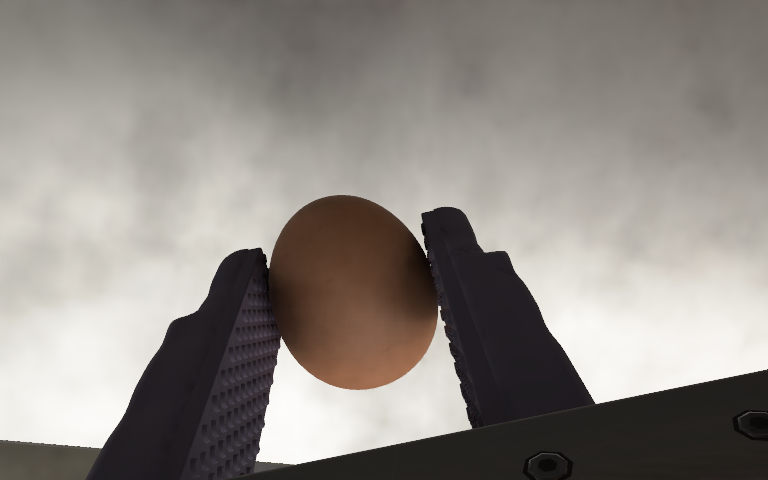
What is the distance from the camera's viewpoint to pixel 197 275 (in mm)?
316

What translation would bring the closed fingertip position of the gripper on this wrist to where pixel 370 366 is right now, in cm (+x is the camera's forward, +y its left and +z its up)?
(-2.0, -0.6, -2.3)

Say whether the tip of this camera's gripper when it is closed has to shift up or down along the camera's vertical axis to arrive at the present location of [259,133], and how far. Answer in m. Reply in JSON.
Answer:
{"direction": "up", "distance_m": 0.055}

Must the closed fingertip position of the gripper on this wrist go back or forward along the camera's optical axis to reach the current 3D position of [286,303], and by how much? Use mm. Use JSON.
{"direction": "back", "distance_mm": 25}

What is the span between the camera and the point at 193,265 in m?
0.314

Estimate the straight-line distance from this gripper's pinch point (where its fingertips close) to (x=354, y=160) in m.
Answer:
0.137

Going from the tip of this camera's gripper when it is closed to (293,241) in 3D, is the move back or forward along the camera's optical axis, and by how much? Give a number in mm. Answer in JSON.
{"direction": "back", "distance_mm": 28}

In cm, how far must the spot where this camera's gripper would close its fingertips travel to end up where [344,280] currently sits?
3.2

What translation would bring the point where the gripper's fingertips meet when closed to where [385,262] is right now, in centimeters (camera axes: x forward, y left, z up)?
(-2.9, -0.9, 0.3)

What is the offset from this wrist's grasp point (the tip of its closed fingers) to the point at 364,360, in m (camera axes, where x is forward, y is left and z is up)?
(-0.022, -0.004, -0.021)

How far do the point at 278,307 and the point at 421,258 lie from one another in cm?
3.7

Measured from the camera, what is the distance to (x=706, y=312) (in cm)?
38.4

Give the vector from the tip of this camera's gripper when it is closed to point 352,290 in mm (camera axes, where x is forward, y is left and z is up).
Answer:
(-32, -2, -3)

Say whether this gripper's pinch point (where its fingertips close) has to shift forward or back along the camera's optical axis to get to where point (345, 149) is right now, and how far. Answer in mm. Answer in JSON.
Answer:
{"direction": "forward", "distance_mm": 127}

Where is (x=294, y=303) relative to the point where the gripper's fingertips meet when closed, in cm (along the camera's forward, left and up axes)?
(-2.7, 1.2, -0.7)

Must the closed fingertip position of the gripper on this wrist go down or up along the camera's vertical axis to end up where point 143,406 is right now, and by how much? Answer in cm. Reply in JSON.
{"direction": "down", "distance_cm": 2.0}

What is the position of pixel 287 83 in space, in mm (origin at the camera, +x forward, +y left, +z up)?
(299, 42, 68)

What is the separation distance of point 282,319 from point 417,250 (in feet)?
0.121

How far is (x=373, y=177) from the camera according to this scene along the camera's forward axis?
12.58 inches

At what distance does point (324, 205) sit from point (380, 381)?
1.86 inches
